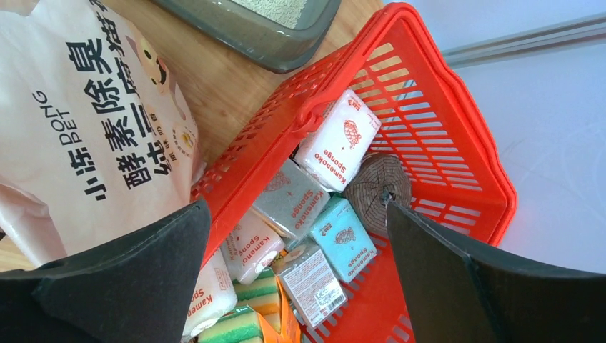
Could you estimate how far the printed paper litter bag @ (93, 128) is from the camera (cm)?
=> Roughly 19.0 centimetres from the viewpoint.
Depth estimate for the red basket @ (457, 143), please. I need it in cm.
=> 36.3 centimetres from the camera.
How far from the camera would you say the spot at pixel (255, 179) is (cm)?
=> It's 22.5 centimetres away.
